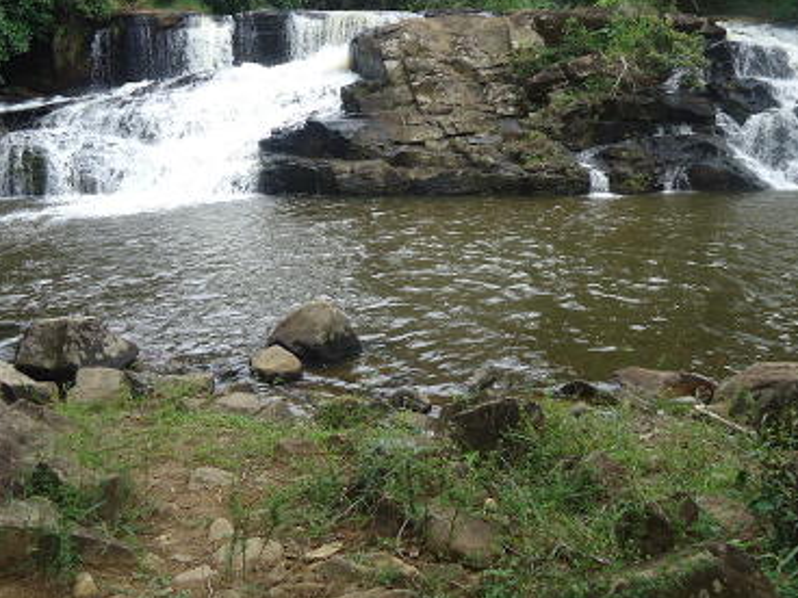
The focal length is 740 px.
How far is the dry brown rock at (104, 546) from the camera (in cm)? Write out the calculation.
Endpoints: (69, 543), (133, 552)
Physical size ≈ 21.6 cm
Size in the image = √((133 - 69)² + (552 - 543)²) = 65 px
Distance = focal length · physical size / size in the image = 740 · 21.6 / 65 = 245.9 cm
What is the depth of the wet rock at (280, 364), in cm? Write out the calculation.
Endpoints: (249, 365), (303, 365)
Physical size ≈ 39.4 cm
Size in the image = 303 - 249 = 54 px
Distance = focal length · physical size / size in the image = 740 · 39.4 / 54 = 539.9 cm
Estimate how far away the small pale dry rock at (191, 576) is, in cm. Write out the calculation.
Endpoints: (172, 583), (217, 572)
Physical size ≈ 15.3 cm
Size in the image = √((217 - 172)² + (583 - 572)²) = 46 px
Distance = focal length · physical size / size in the image = 740 · 15.3 / 46 = 246.1 cm
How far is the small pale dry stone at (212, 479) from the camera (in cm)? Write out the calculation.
Endpoints: (189, 474), (234, 481)
Physical size ≈ 20.1 cm
Size in the image = √((234 - 189)² + (481 - 474)²) = 46 px
Distance = focal length · physical size / size in the image = 740 · 20.1 / 46 = 323.3 cm
